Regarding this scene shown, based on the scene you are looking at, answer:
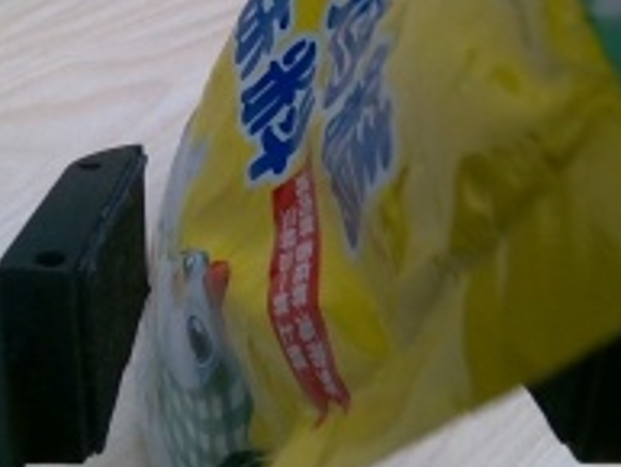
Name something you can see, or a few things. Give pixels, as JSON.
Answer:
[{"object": "pouch", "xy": [387, 188]}]

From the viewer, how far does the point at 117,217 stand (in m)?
0.087

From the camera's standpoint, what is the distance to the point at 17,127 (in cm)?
24.2

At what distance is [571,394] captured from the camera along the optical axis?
8.4cm

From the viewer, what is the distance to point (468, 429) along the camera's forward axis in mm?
234

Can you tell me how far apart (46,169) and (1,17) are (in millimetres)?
77

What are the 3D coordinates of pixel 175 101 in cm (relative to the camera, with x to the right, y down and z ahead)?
(-5.3, -5.2, 26.9)

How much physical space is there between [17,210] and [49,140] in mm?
32

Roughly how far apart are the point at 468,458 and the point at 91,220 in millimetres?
179

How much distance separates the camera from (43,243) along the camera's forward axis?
7.9 centimetres

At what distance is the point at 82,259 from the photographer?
77 mm

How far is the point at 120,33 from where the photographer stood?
0.280 m

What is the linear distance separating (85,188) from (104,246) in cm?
1.3

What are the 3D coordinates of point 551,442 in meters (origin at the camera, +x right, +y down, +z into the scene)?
(0.080, 0.069, 0.241)

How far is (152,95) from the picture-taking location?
10.56 inches
